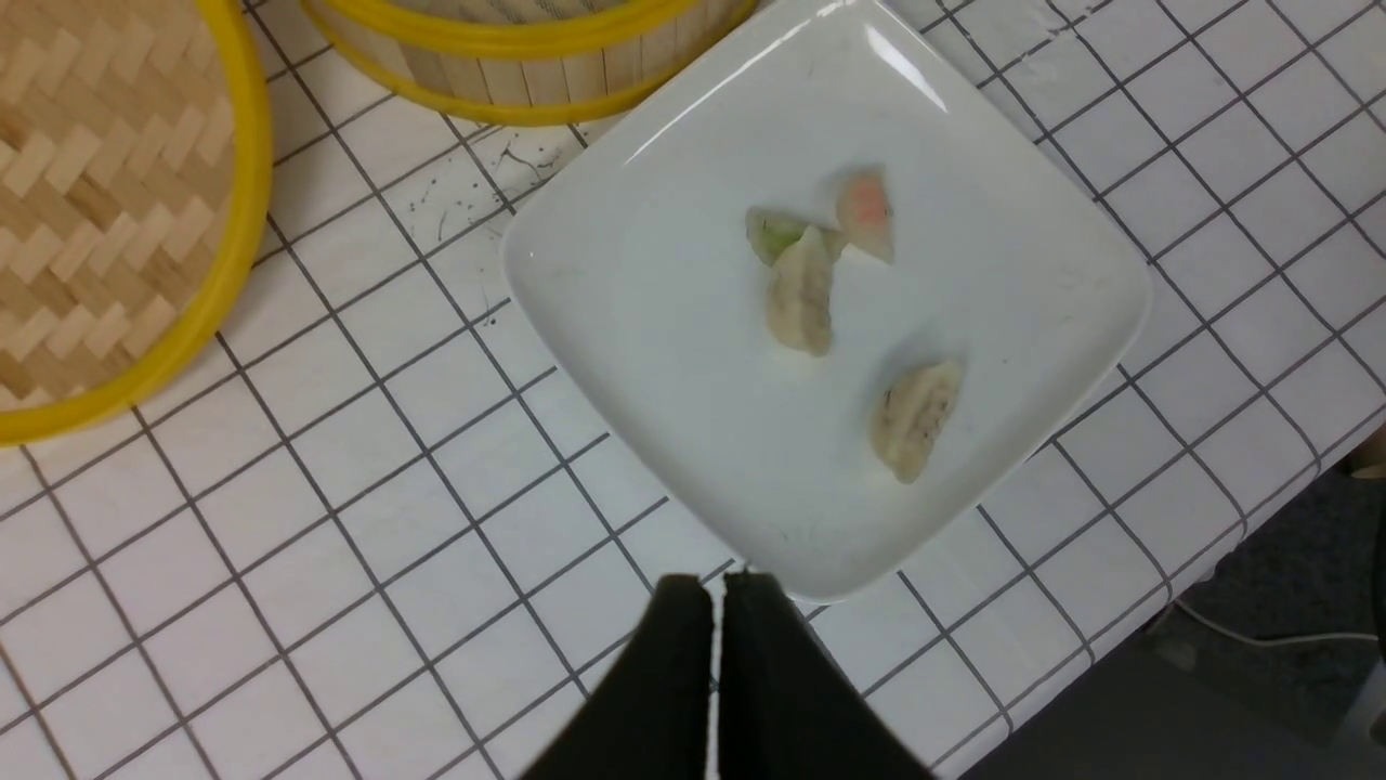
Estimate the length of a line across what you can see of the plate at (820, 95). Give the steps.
True size ≈ 23.5 cm
Opposite edges: (650, 99), (1002, 478)
Size in pixels = sqrt((1002 - 650)^2 + (478 - 99)^2) = 517 px
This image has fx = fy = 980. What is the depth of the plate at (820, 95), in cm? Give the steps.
Depth = focal length * true size / size in pixels = 980 * 23.5 / 517 = 44.5 cm
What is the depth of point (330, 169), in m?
0.464
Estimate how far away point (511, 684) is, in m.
0.416
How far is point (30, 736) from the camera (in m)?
0.406
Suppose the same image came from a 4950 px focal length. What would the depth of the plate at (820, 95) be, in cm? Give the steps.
Depth = focal length * true size / size in pixels = 4950 * 23.5 / 517 = 225.0 cm
